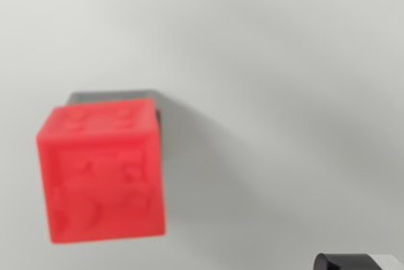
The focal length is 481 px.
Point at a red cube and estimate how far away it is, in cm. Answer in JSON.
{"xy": [102, 173], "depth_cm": 21.4}
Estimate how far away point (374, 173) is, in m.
0.33
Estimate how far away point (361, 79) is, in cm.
30.7
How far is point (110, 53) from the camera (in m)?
0.30
